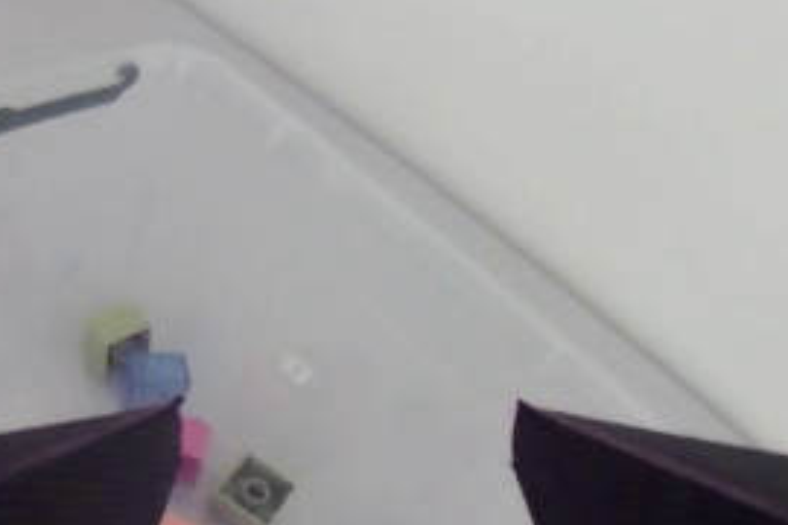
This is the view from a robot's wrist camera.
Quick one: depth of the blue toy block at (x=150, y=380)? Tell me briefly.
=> Close to 32.4 cm.
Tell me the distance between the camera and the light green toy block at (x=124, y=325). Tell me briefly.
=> It's roughly 33.7 cm from the lens.
